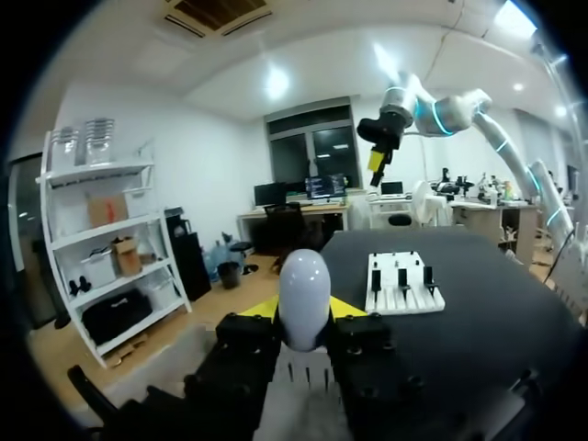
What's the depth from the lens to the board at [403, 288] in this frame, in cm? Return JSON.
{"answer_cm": 33.4}
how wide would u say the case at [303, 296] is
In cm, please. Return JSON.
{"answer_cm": 2.5}
